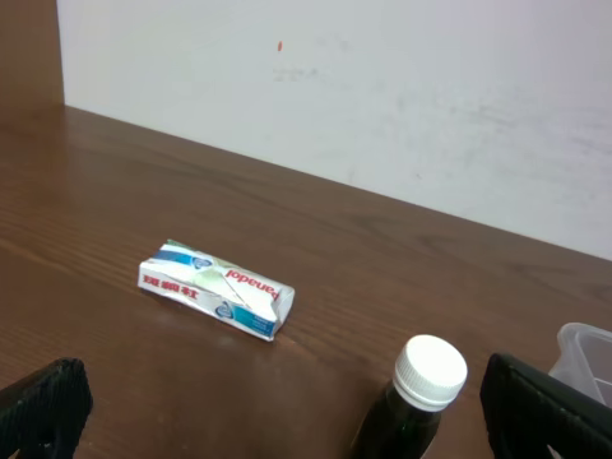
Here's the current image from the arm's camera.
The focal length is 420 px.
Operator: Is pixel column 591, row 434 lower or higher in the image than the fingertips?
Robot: In the image, pixel column 591, row 434 appears lower than the fingertips.
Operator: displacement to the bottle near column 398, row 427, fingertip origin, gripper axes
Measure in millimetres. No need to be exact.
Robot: Travel 58 millimeters to the right, 95 millimeters down and 62 millimeters forward.
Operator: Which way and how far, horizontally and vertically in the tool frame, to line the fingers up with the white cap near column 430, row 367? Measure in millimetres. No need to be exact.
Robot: To line the gripper up with the white cap near column 430, row 367 in its own frame, it should move 69 millimeters to the right and 63 millimeters down.
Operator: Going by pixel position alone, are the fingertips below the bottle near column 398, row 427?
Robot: No.
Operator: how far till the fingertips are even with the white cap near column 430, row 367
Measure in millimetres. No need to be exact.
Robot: Still 67 millimeters.
